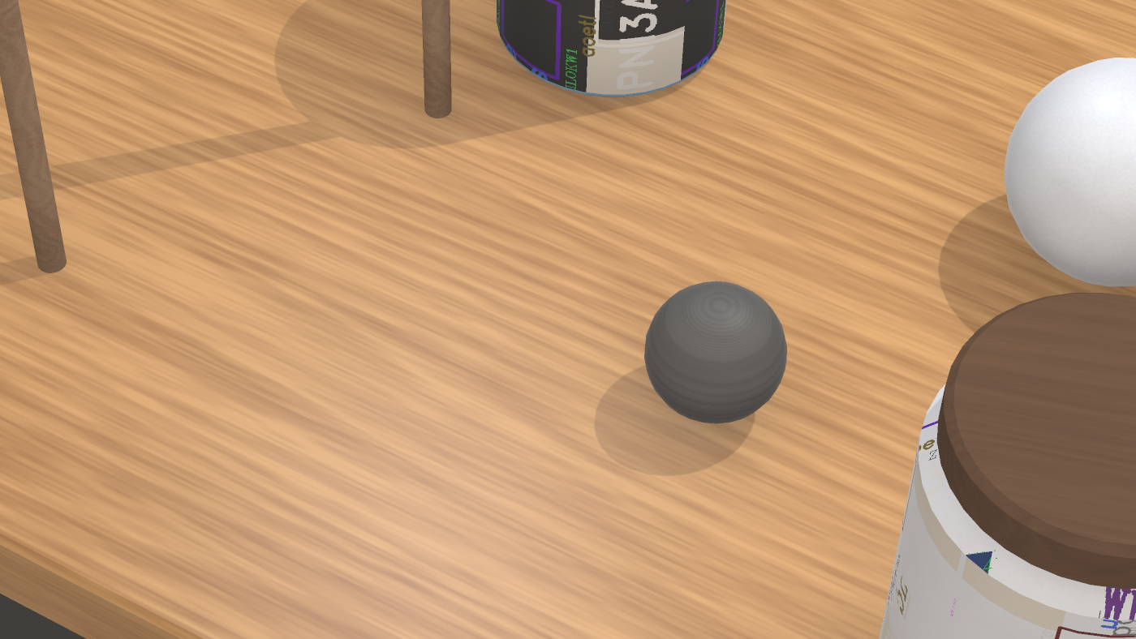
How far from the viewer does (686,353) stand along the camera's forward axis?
2.264 ft

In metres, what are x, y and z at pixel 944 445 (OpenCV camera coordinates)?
(0.083, 0.028, 0.558)

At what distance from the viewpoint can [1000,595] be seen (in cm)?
55.4

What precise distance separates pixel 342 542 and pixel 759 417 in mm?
124

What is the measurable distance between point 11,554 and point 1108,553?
0.305 metres

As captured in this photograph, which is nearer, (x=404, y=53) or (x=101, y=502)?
(x=101, y=502)

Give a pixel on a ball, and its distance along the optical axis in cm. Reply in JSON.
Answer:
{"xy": [716, 352], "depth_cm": 68.8}

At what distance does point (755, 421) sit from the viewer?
717 millimetres

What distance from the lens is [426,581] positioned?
0.678 m

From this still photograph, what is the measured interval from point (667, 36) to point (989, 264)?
0.122 m

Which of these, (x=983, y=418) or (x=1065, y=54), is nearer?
(x=983, y=418)

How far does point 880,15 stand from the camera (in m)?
0.832

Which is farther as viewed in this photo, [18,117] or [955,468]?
[18,117]

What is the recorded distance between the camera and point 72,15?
2.704ft

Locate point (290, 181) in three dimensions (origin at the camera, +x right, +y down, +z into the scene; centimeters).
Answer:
(-8.5, -4.2, 77.6)

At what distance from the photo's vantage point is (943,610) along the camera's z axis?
0.575 metres

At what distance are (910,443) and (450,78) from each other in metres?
0.188

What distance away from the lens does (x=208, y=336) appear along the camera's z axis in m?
0.734
